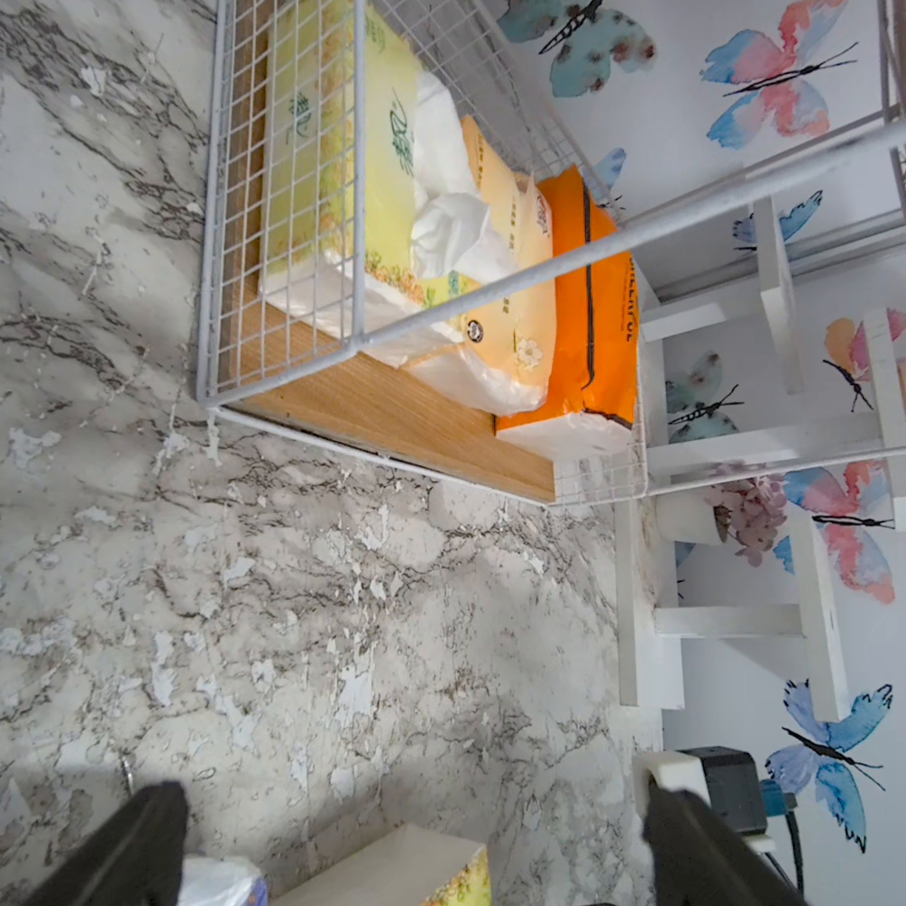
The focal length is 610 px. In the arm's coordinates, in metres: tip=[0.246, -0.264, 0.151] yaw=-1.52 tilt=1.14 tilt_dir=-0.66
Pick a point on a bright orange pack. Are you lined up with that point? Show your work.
Bright orange pack: pixel (584, 419)
Where the gripper would land if lowered straight down: (17, 750)
Error right in the image ≈ 0.250 m
Error up in the image ≈ 0.153 m
Image right, in the arm's axes = (cos(yaw), sin(yaw)) = (cos(-1.52), sin(-1.52)) = (0.051, -0.999)
Image up, in the arm's axes = (-sin(yaw), cos(yaw)) = (0.999, 0.051)
Move = error right × image right + error up × image up = 0.250 × (0.051, -0.999) + 0.153 × (0.999, 0.051) = (0.166, -0.242) m
Target = tip + move = (0.246, -0.264) + (0.166, -0.242) = (0.412, -0.506) m
Length of the move = √(0.166² + (-0.242)²) = 0.293 m
Lined up (within 0.02 m)? 0.293 ≥ 0.02, so no
